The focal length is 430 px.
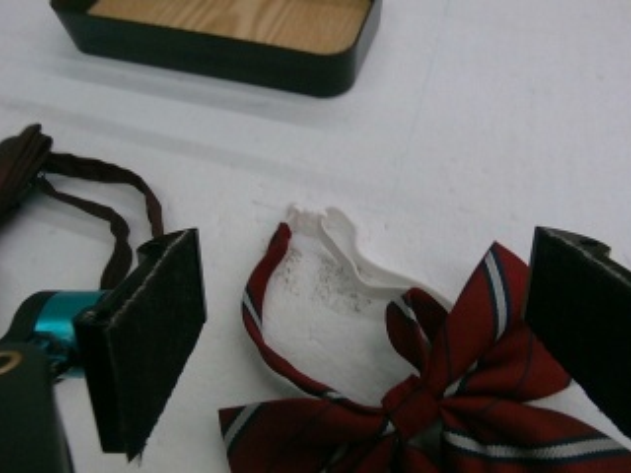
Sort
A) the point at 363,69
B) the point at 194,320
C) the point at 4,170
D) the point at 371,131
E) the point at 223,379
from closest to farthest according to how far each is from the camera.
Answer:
the point at 194,320 → the point at 223,379 → the point at 4,170 → the point at 371,131 → the point at 363,69

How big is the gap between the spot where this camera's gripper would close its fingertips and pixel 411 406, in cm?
6.2

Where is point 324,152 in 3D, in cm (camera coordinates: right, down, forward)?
(0.5, -4.5, 23.1)

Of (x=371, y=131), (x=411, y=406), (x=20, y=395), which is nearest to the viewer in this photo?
(x=20, y=395)

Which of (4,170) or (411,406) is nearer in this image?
(411,406)

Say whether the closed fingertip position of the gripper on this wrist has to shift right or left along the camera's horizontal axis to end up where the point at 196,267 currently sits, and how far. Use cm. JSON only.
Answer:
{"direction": "left", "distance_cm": 3.7}

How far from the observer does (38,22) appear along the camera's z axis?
0.307 m

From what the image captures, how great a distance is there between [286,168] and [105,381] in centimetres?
17.2

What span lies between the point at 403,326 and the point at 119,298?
110mm

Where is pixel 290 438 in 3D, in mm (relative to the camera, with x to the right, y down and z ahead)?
(-8, 69, 146)

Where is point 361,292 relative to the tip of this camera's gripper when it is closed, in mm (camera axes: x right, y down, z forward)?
(10, 18, 72)

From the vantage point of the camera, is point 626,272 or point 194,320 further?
point 194,320

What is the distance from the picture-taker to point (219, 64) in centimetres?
25.5

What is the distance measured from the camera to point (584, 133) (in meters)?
0.232

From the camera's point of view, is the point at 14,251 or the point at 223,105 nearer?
the point at 14,251

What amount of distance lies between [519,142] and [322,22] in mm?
147

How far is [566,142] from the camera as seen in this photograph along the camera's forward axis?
228mm

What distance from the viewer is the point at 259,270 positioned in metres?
0.182

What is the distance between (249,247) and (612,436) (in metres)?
0.160

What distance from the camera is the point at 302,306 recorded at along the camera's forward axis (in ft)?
0.605

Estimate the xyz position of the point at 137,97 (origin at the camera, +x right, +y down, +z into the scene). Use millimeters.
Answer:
(-108, -84, 260)

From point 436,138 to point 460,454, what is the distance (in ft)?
0.518

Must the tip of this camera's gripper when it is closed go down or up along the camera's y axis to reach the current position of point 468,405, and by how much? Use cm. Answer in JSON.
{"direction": "down", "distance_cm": 4.9}

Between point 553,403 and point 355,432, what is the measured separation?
0.252ft

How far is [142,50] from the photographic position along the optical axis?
26.6 cm

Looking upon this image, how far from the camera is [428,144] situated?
9.09 inches

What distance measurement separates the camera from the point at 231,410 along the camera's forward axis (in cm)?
15.4
